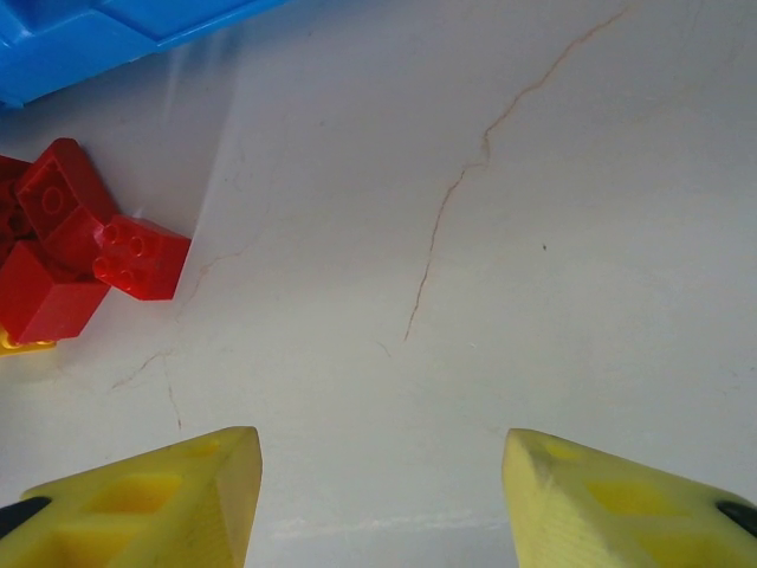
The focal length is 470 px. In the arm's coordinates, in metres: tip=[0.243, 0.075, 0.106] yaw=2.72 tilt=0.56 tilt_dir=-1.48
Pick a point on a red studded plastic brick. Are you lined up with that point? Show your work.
Red studded plastic brick: at (143, 257)
Going straight down, the gripper lands at: (452, 373)
Error right in the picture ≈ -0.133 m
Error up in the picture ≈ 0.048 m
Picture right, in the arm's axes = (cos(yaw), sin(yaw)) = (cos(2.72), sin(2.72)) = (-0.912, 0.409)
Picture up, in the arm's axes = (-sin(yaw), cos(yaw)) = (-0.409, -0.912)
Move = error right · picture right + error up · picture up = -0.133 · (-0.912, 0.409) + 0.048 · (-0.409, -0.912) = (0.102, -0.098) m
Target = tip + move = (0.243, 0.075) + (0.102, -0.098) = (0.345, -0.023) m
Distance to move = √(0.102² + (-0.098)²) = 0.141 m
Lined up (within 0.02 m)? 0.141 ≥ 0.02, so no
